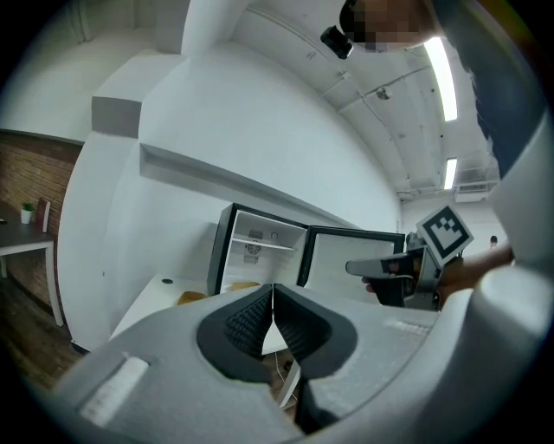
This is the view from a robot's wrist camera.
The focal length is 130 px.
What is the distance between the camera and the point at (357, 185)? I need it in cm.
Looks like 161.2 cm.
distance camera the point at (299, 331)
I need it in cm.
Depth: 7.1 cm.
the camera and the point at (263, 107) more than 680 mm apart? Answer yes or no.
Yes
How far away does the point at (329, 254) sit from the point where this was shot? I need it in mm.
Roughly 566 mm from the viewpoint.
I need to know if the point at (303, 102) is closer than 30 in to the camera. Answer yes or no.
No
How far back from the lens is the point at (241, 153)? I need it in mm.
Depth: 783 mm.
